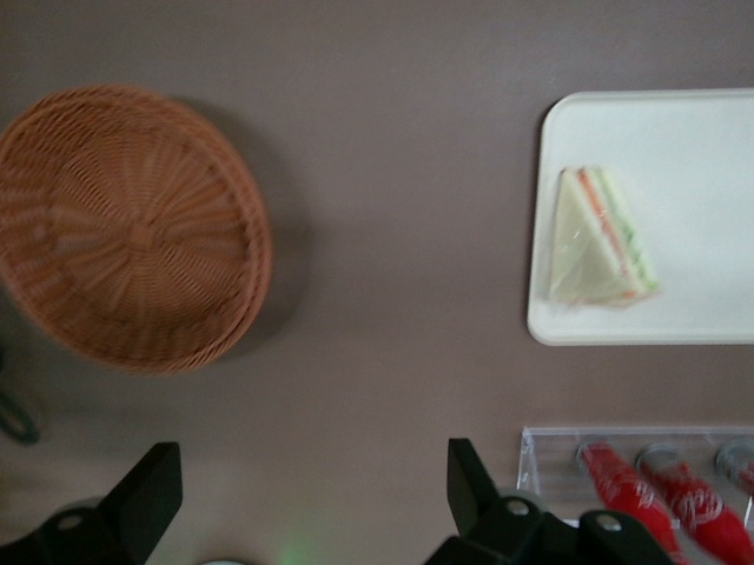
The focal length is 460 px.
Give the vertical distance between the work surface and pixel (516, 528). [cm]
Roughly 41.9 centimeters

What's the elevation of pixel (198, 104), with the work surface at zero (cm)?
Roughly 0.0 centimeters

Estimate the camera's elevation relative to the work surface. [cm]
Roughly 49.8 centimeters

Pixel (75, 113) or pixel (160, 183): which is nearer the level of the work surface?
Pixel (160, 183)

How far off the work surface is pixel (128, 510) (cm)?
Roughly 40.8 centimeters

